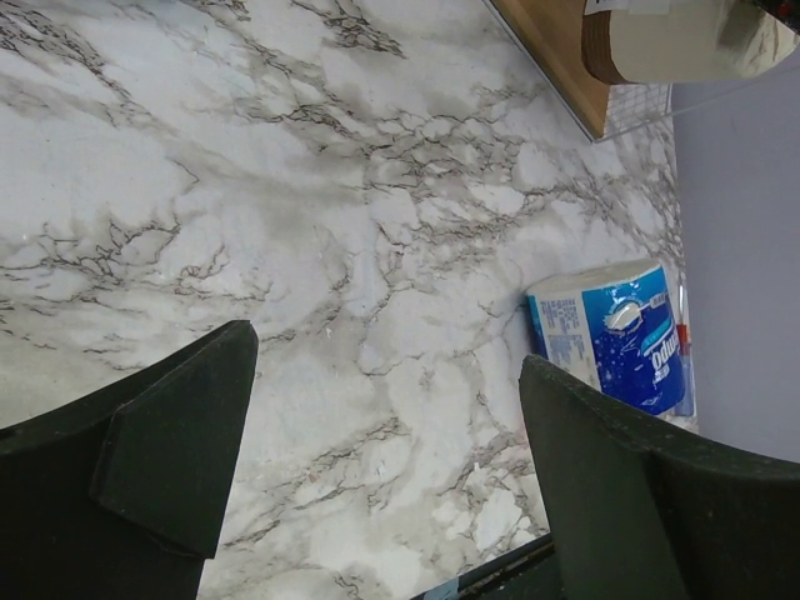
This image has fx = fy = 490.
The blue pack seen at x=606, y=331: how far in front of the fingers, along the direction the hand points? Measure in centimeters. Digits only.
13.6
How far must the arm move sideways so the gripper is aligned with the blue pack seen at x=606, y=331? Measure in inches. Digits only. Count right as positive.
+6.2
